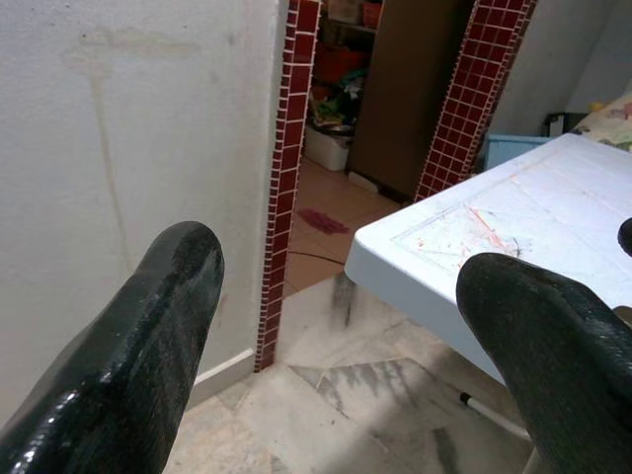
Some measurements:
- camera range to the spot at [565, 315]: 6.8 centimeters
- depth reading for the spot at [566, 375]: 6.6 centimeters
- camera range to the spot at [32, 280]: 57.7 centimeters
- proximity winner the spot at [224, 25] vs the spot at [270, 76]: the spot at [224, 25]
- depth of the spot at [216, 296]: 10.0 centimeters
